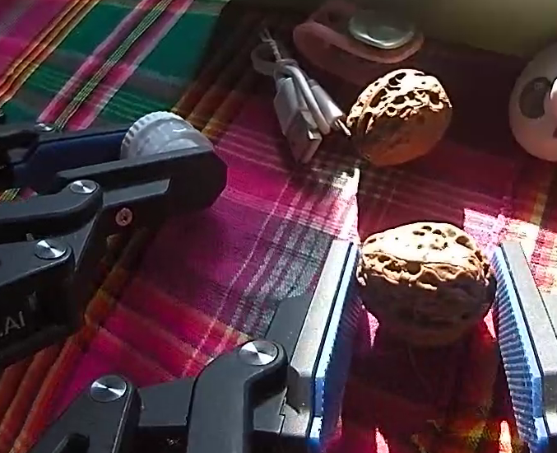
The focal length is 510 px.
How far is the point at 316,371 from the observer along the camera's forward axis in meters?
0.08

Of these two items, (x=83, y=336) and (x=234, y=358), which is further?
(x=83, y=336)

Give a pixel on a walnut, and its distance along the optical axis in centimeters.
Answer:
[425,293], 10.2 centimeters

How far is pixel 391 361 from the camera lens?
12.1cm

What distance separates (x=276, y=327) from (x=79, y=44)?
213 millimetres

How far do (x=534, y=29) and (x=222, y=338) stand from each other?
0.13 metres

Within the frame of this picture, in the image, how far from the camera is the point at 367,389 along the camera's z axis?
0.12 m

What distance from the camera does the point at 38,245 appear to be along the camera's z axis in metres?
0.10

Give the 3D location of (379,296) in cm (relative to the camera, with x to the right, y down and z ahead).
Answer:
(2.2, 1.6, 11.0)

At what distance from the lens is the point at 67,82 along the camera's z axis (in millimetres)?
228

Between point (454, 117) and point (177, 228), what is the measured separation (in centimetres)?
9.6

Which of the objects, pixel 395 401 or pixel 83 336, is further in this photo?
pixel 83 336

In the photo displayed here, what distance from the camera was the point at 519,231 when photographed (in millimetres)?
126

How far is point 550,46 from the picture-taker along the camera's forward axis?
0.435 ft

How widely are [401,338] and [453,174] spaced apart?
5.5 cm

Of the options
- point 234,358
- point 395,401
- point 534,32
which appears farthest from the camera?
point 534,32

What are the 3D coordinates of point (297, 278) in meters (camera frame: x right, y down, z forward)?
(0.005, 0.014, 0.141)

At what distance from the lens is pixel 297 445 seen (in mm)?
76
